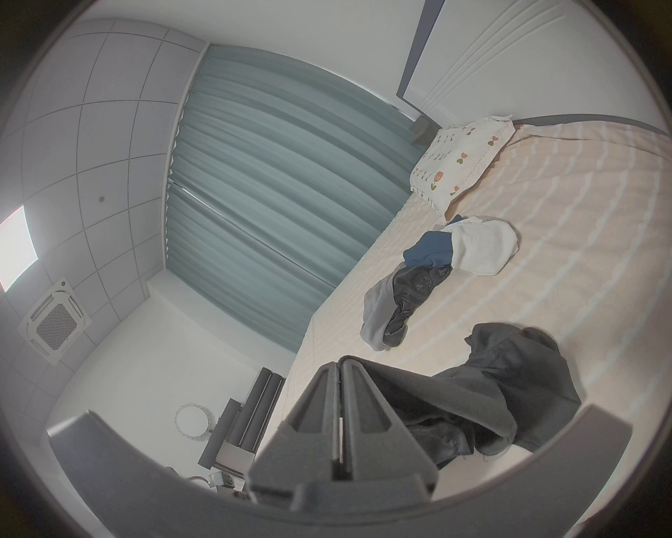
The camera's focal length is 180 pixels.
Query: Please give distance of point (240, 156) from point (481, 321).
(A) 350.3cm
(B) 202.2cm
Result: (B)
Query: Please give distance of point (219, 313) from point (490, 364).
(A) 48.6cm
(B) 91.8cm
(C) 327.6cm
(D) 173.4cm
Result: (C)
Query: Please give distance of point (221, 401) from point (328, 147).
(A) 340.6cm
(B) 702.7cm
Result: (A)
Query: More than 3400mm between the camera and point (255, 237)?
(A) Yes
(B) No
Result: (B)
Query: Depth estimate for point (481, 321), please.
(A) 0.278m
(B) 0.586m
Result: (A)
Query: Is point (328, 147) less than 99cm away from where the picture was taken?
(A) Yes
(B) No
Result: (B)
